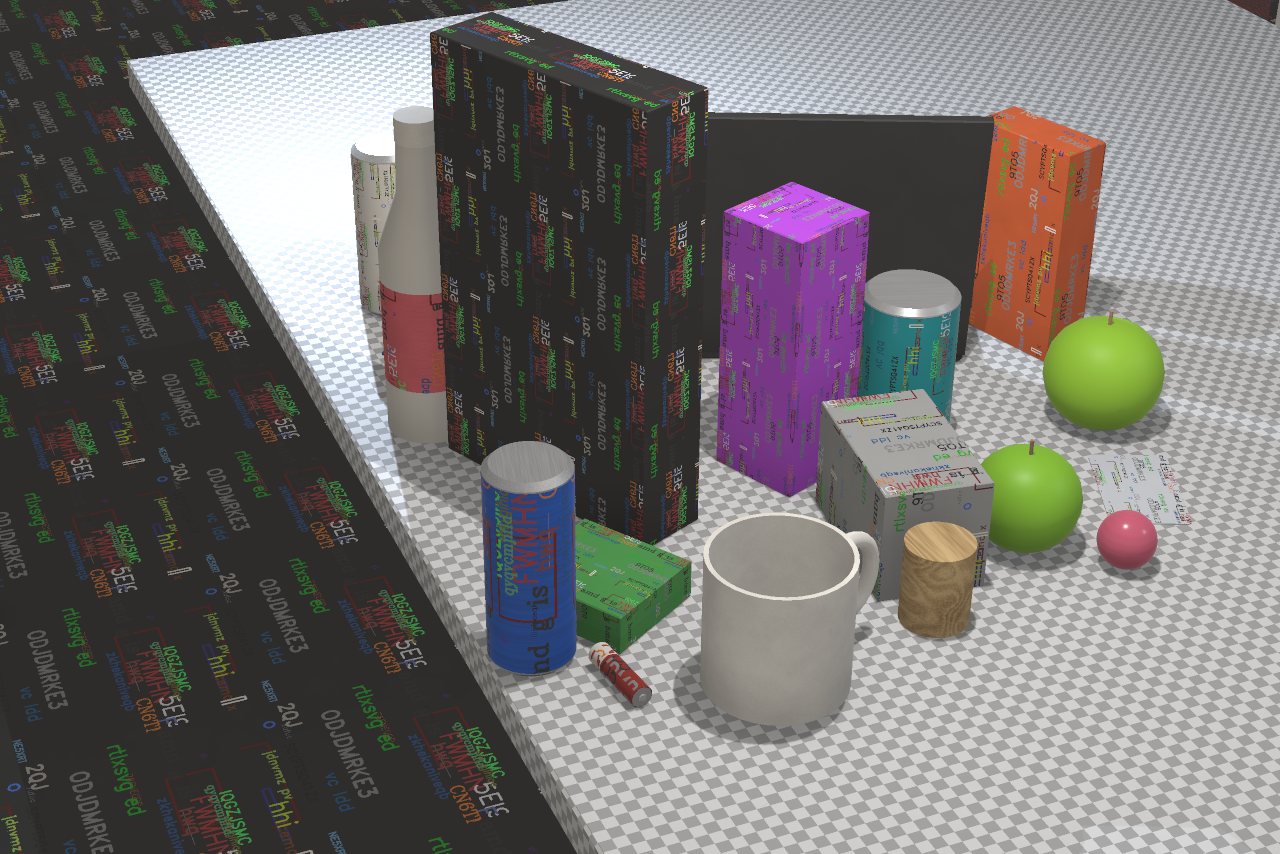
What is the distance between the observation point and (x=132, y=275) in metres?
3.31

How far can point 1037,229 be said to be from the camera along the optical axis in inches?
60.77

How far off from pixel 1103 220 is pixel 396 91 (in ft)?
2.24

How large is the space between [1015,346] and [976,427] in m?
0.12

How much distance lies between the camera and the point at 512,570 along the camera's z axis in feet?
3.96

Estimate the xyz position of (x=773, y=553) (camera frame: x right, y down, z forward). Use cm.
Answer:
(7.9, 7.4, 125.4)

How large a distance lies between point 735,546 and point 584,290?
188mm

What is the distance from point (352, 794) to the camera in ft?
7.43

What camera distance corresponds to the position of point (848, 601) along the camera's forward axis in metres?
1.19

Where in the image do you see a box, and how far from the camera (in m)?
(1036, 230), 1.545 m

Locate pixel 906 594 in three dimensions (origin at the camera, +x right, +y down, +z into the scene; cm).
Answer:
(16.0, 10.1, 128.3)

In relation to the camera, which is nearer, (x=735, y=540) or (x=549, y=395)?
(x=735, y=540)

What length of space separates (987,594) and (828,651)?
17.1 cm

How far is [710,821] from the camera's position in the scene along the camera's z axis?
1142mm

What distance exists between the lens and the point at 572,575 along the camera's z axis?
1.23m

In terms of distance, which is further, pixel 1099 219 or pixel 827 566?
pixel 1099 219

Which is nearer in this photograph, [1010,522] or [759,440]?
[1010,522]

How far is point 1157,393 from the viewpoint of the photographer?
1.47m
